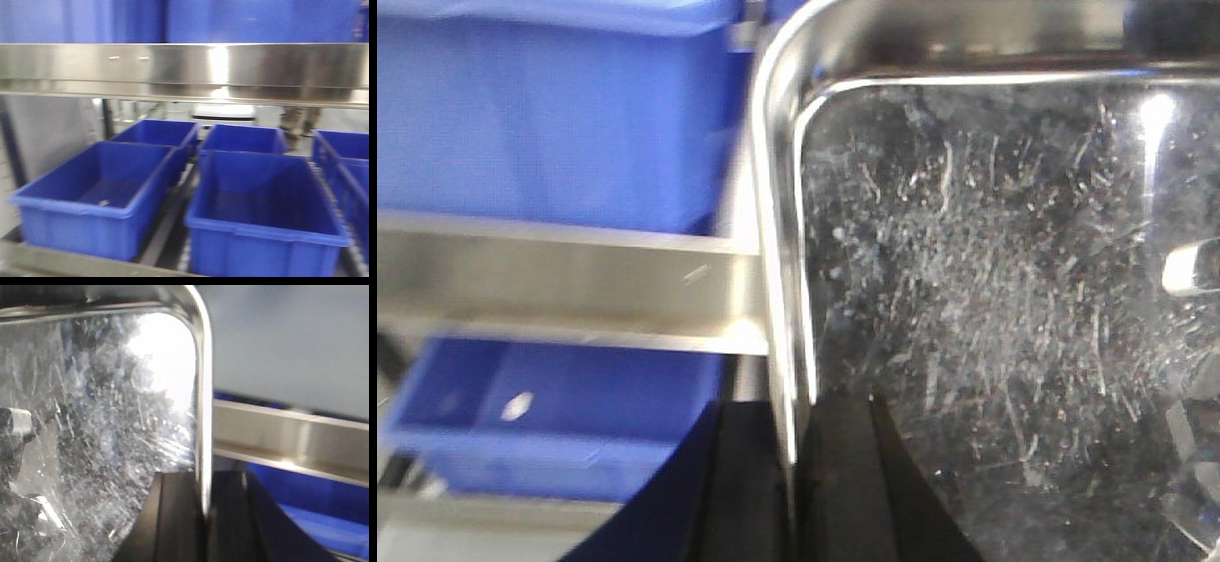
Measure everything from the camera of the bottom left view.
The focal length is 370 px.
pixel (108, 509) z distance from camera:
5 in.
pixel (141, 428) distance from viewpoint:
5 in.
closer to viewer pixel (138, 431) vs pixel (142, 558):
Pixel (142, 558).
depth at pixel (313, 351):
14 in.
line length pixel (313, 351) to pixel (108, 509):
11 in.
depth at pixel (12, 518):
6 in.
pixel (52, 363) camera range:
5 in.
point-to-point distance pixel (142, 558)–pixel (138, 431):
2 in.
